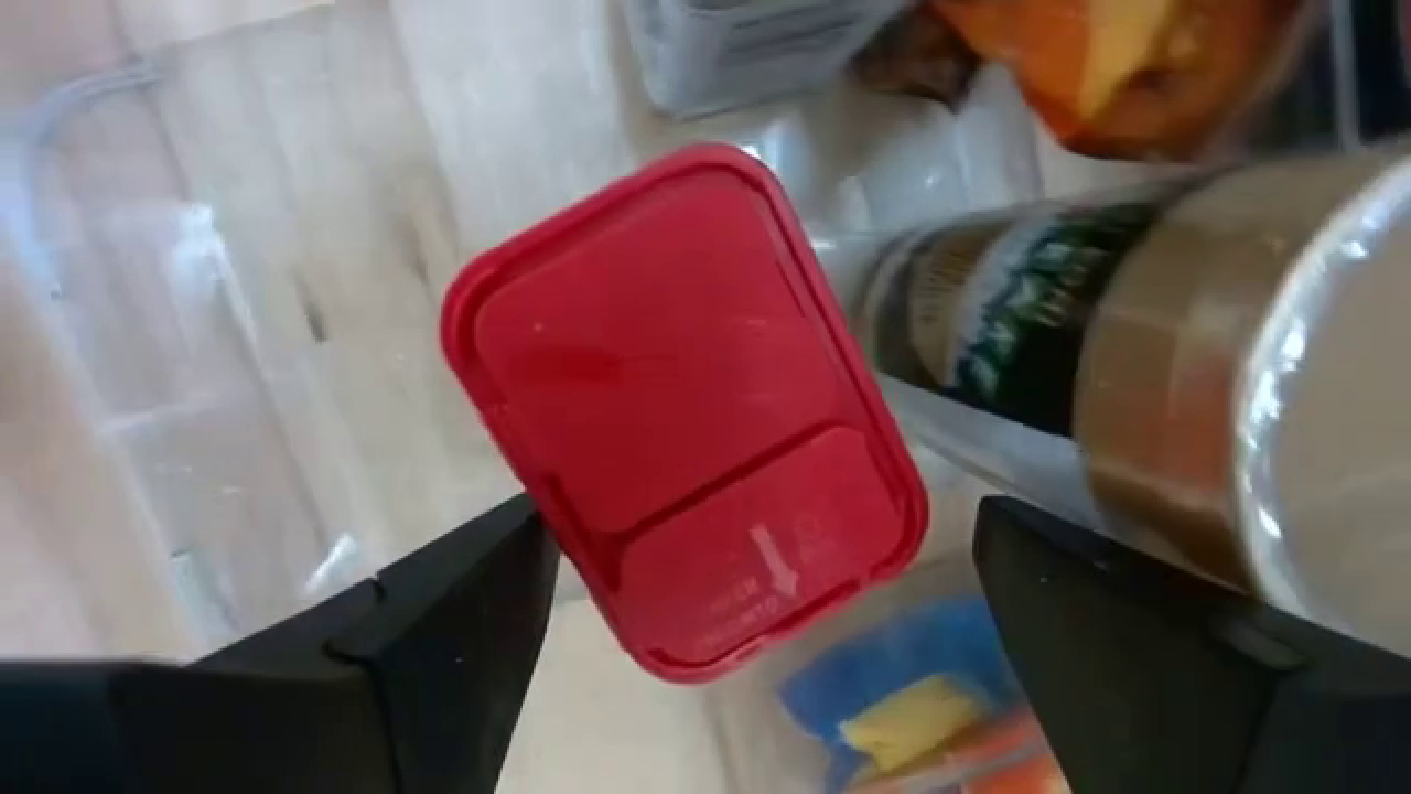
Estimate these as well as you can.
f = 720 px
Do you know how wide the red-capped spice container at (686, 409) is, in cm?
4.5
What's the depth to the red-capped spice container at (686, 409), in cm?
9.1
